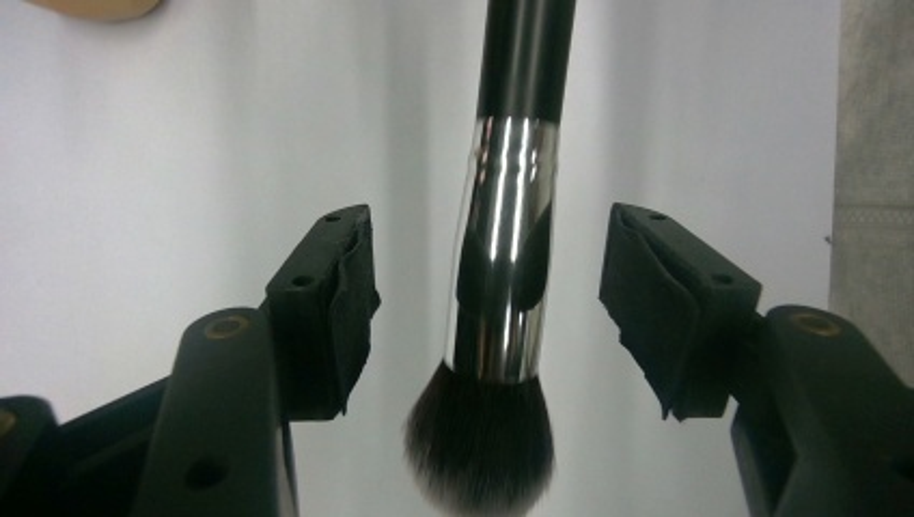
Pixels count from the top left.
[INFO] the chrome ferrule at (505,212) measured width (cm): 2.0
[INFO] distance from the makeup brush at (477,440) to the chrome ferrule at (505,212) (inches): 1.9
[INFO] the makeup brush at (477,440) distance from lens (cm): 10.1
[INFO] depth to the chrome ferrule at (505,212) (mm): 96
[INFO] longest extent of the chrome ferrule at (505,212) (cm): 5.5
